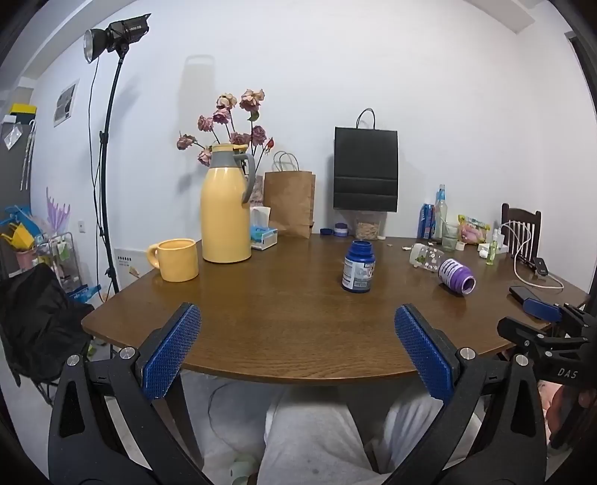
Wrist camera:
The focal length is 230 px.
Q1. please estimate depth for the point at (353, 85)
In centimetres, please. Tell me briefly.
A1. About 84.0 cm.

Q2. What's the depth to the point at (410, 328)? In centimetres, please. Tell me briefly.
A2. 9.1 cm.

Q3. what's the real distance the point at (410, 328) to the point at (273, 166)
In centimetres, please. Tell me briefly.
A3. 93.6 cm or so.

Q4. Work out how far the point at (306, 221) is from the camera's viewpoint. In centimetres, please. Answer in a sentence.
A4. That's 89.5 cm.

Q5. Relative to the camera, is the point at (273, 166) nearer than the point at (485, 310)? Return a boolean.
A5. false

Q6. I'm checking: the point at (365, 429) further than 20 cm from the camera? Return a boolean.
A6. true

